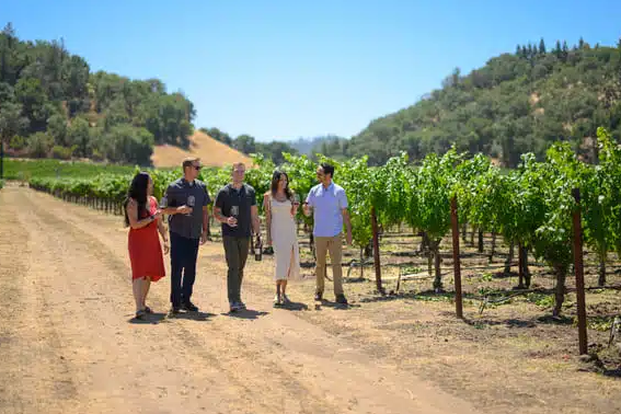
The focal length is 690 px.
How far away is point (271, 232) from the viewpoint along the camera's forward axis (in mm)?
9378

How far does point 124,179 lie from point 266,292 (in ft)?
106

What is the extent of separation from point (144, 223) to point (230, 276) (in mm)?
1406

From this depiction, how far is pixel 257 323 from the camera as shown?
8.20 m

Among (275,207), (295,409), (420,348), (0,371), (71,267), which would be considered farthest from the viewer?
(71,267)

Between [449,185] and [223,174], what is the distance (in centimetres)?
1447

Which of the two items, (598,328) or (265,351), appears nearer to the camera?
(265,351)

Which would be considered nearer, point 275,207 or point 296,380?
point 296,380

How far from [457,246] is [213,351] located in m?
3.61

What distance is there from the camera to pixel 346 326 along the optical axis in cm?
819

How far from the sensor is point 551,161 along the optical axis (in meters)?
8.88

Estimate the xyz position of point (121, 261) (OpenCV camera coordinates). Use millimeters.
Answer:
(-4279, 1224, 15638)

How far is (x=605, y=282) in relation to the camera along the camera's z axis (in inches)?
480

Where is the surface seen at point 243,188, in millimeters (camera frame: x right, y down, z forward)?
(-867, -234, 8999)

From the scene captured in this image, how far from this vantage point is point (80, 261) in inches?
614

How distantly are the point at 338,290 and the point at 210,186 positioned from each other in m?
17.2

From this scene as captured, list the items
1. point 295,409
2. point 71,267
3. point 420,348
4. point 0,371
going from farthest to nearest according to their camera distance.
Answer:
1. point 71,267
2. point 420,348
3. point 0,371
4. point 295,409

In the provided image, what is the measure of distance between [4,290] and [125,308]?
9.27 ft

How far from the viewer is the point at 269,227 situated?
934cm

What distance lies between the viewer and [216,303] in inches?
384

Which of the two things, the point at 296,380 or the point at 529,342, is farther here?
the point at 529,342

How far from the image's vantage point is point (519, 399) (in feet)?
17.3

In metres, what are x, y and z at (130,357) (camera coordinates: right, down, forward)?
(-1.66, 1.39, 6.41)
